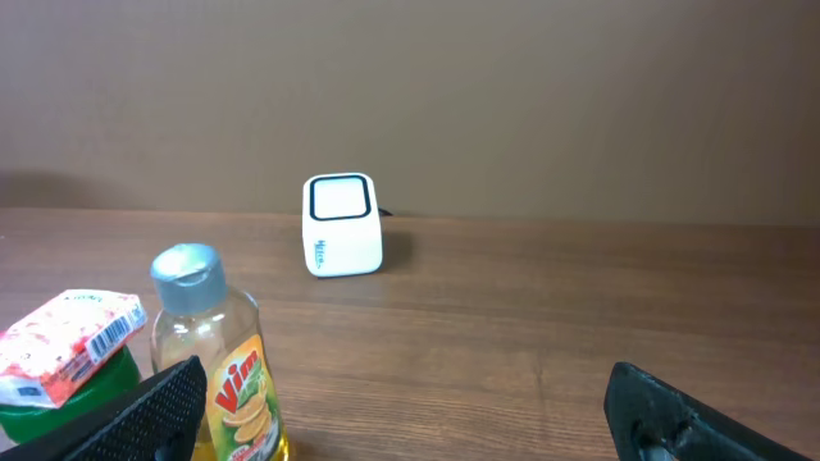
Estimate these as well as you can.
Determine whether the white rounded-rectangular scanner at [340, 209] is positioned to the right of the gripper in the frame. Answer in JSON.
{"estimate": false}
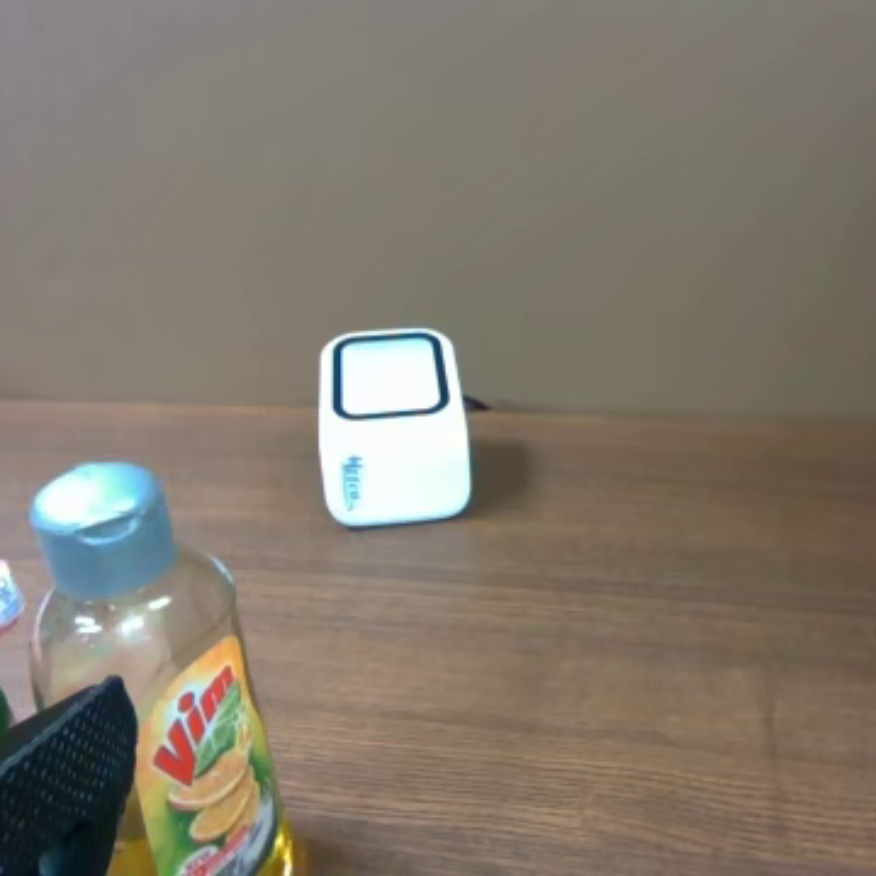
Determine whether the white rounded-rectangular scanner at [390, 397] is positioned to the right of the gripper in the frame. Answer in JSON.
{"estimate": false}
